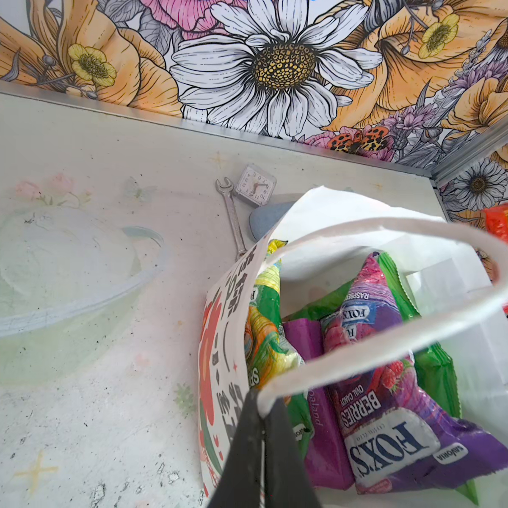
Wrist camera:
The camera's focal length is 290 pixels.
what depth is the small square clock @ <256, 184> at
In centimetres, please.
Maybe 47.8 centimetres.
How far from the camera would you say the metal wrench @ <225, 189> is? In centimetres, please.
Looks like 47.1 centimetres.
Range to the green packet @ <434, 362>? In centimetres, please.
Depth: 22.7 centimetres.
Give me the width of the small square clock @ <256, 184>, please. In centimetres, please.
Best guess: 5.8 centimetres.
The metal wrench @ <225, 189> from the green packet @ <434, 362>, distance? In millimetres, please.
About 360 millimetres apart.
